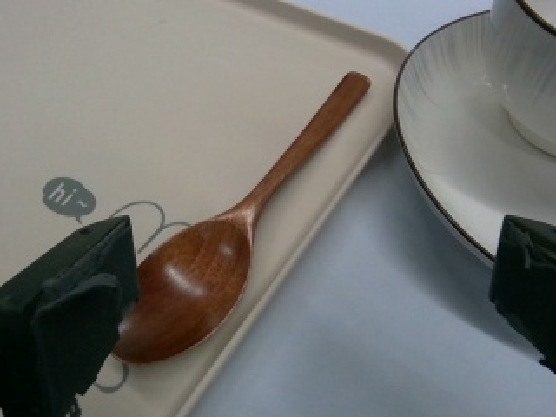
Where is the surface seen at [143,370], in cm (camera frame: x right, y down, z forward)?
(-5.1, 6.2, 14.4)

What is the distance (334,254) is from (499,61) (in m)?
0.107

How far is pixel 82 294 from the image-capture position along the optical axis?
6.8cm

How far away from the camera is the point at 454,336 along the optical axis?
5.84 inches

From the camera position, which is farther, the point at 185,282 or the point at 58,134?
the point at 58,134

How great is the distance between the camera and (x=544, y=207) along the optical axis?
0.169 m

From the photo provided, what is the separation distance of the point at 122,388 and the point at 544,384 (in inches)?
6.18

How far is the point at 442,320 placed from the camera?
15.2 cm

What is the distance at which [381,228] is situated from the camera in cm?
17.4

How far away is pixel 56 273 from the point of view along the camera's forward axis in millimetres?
65

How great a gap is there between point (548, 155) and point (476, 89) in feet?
0.168

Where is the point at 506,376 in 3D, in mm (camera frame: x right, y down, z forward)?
(86, 63, 140)

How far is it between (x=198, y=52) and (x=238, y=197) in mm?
115

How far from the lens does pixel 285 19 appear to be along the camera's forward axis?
25.3 centimetres

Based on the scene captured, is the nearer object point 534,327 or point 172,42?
point 534,327

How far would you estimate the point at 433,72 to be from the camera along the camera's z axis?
199 millimetres

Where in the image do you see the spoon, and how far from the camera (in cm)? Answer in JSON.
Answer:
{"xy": [193, 280], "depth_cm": 14.6}
